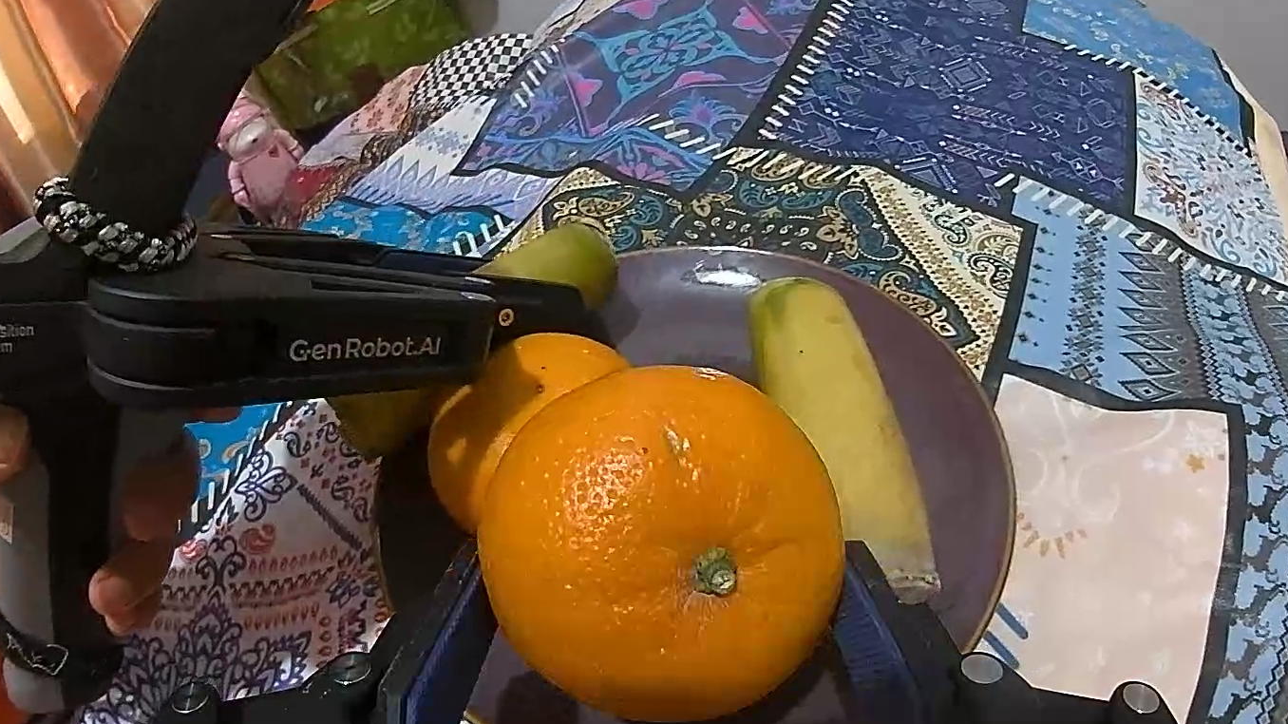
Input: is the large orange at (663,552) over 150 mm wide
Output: No
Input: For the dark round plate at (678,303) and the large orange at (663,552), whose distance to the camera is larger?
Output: The dark round plate
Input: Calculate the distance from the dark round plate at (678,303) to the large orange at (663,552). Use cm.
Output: 14.4 cm
